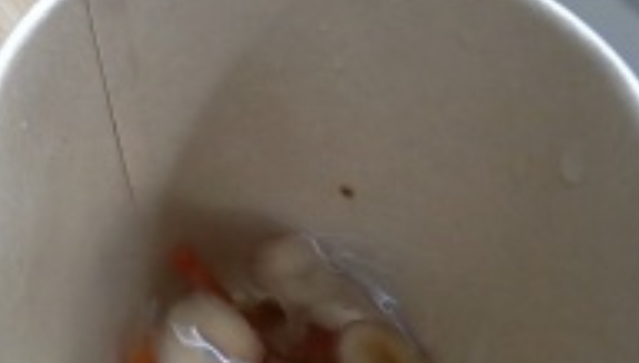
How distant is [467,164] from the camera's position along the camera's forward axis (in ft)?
0.36

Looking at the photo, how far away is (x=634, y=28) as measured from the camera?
51.63 inches

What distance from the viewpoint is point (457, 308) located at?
124 millimetres

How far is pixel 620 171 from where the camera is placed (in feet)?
0.28

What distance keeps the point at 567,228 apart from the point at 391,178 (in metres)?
0.04

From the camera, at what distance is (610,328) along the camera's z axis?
0.281 ft

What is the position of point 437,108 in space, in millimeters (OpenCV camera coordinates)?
(17, -11, 109)

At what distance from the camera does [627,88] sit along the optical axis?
0.275ft

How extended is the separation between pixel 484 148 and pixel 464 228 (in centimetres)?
1.7

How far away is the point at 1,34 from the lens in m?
0.46

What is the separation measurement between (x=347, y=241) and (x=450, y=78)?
0.05m

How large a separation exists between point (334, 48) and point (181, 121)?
0.03 meters

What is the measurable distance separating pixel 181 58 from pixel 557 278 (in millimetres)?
58

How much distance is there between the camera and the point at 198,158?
12.3cm

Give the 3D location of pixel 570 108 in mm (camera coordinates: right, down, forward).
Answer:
(29, -9, 91)

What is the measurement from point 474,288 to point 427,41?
0.132ft

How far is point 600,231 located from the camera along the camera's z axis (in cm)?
8.9

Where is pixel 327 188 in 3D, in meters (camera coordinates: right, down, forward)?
(0.001, 0.001, 0.136)
